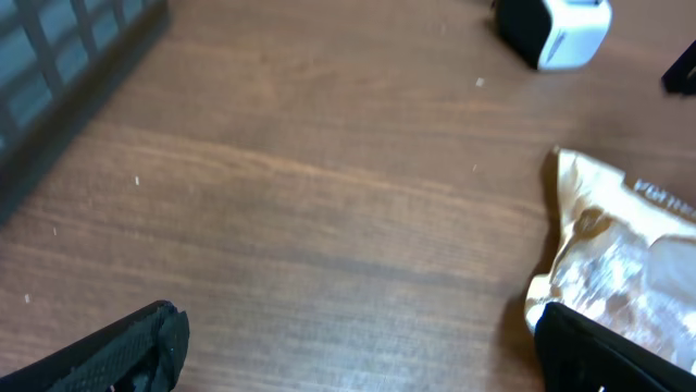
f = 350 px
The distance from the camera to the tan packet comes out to 19.2cm.
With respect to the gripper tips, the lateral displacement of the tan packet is 14.9cm to the right.
